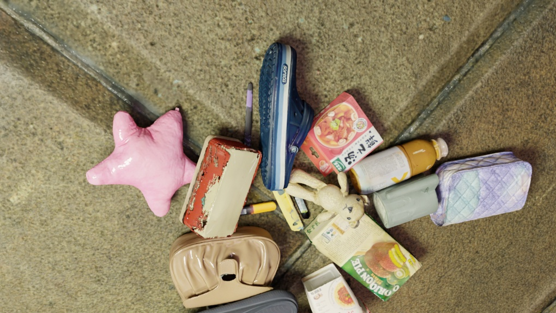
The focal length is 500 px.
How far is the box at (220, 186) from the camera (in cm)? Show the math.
Endpoints: (237, 140), (201, 236)
Physical span ≈ 17.8 cm
Span in pixels = √((237 - 201)² + (236 - 140)²) = 103 px
Distance = focal length × physical span / span in pixels = 500 × 17.8 / 103 = 86.4 cm
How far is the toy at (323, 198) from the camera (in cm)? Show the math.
Endpoints: (286, 189), (368, 203)
Physical span ≈ 15.2 cm
Span in pixels = √((368 - 286)² + (203 - 189)²) = 83 px
Distance = focal length × physical span / span in pixels = 500 × 15.2 / 83 = 91.6 cm
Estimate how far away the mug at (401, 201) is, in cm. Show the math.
Endpoints: (373, 203), (439, 180)
Physical span ≈ 13.5 cm
Span in pixels = √((439 - 373)² + (203 - 180)²) = 70 px
Distance = focal length × physical span / span in pixels = 500 × 13.5 / 70 = 96.4 cm
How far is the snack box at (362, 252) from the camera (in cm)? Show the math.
Endpoints: (315, 220), (395, 292)
Physical span ≈ 22.0 cm
Span in pixels = √((395 - 315)² + (292 - 220)²) = 108 px
Distance = focal length × physical span / span in pixels = 500 × 22.0 / 108 = 101.9 cm
